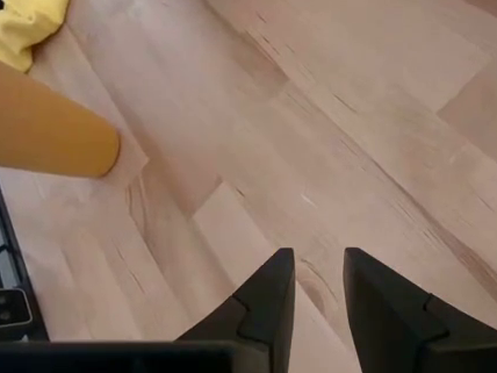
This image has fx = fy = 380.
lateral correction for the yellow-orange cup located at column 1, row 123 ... left
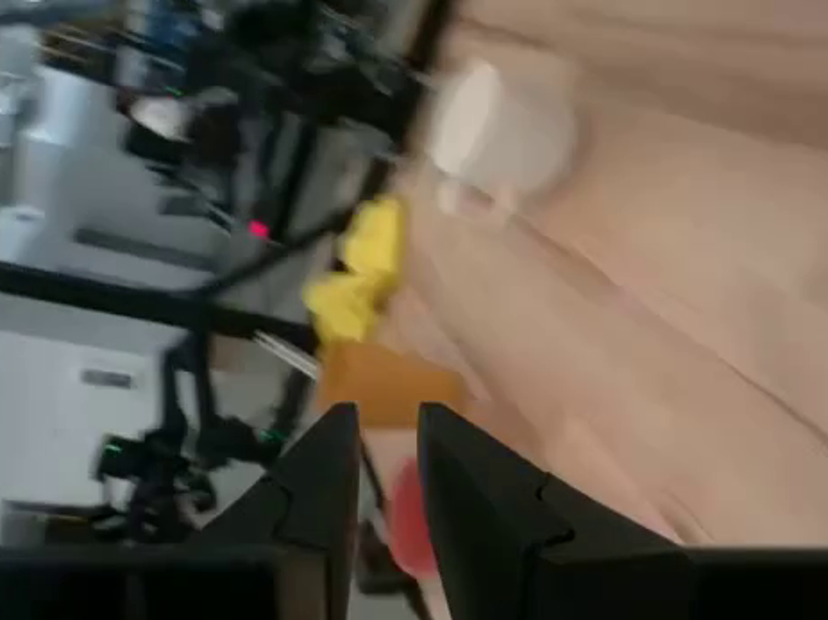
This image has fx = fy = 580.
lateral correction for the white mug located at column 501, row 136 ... right
